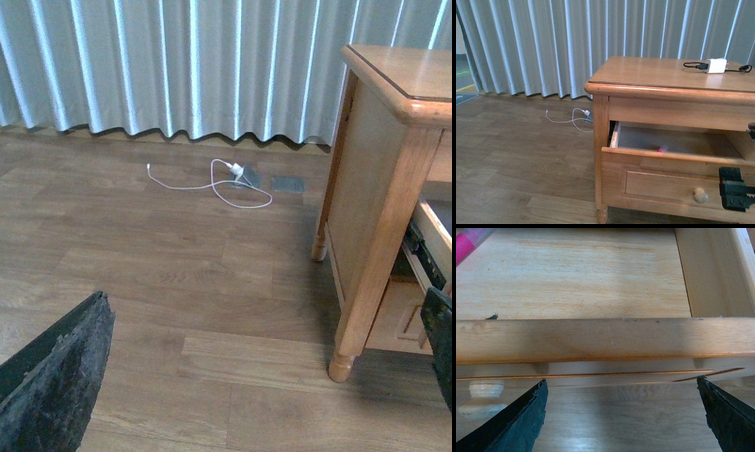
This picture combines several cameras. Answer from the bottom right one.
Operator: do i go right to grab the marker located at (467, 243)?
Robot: no
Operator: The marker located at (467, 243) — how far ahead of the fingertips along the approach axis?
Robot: 149 millimetres
